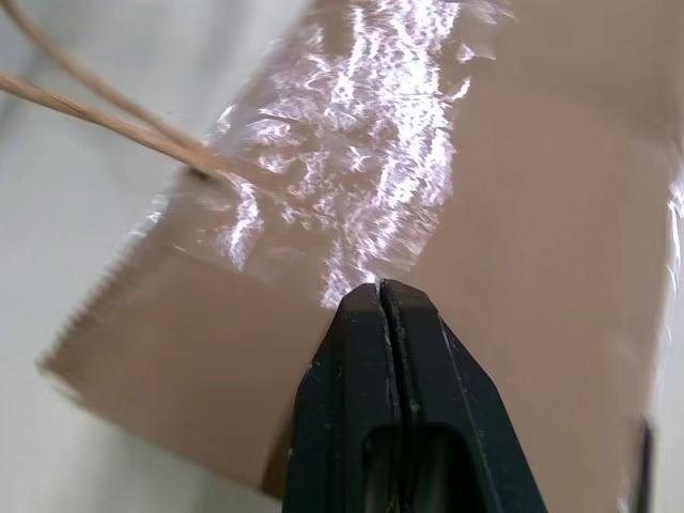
- Tell me how far into the scene the spot at column 424, row 22 sits, measured from the camera. In cm, please. No need to be exact.
= 14
- Tell me how far into the scene the spot at column 441, row 160 sits, measured from the camera. In cm, please. No need to be exact.
= 12
- Tell me how far into the scene the spot at column 381, row 184 sits, measured from the camera. In cm, please. No need to be exact.
= 11
- Tell me how far into the scene the spot at column 469, row 162 sits, measured from the camera. In cm, please. No need to be exact.
= 12
- Tell me how far into the scene the spot at column 329, row 55 sits, measured from the camera. In cm, please. No need to be exact.
= 13
- Tell me how far into the scene the spot at column 397, row 495 sits, measured from the camera. In cm, please. No need to be exact.
= 7
